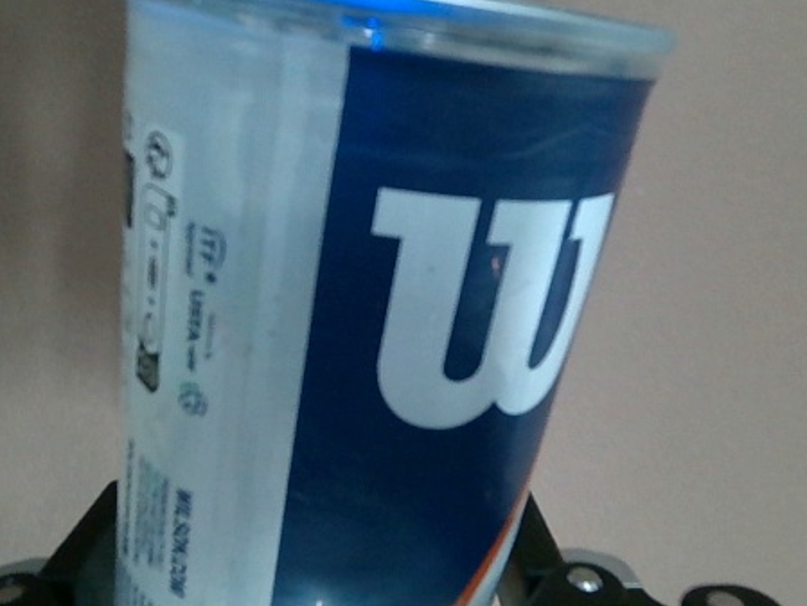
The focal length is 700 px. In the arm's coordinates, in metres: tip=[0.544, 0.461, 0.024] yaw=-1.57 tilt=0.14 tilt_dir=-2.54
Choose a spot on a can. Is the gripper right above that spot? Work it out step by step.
Can: at (378, 164)
Spot straight below the gripper: (315, 447)
Offset right in the picture ≈ 0.008 m
Offset up in the picture ≈ 0.086 m
Picture right, in the arm's axes = (cos(yaw), sin(yaw)) = (cos(-1.57), sin(-1.57)) = (0.001, -1.000)
Picture up, in the arm's axes = (-sin(yaw), cos(yaw)) = (1.000, 0.001)
Move = offset right * picture right + offset up * picture up = 0.008 * (0.001, -1.000) + 0.086 * (1.000, 0.001) = (0.086, -0.008) m
New position = tip + move = (0.544, 0.461) + (0.086, -0.008) = (0.630, 0.453) m
Distance to move = sqrt(0.086^2 + (-0.008)^2) = 0.086 m
Lined up (within 0.02 m)? 0.086 >= 0.02, so no
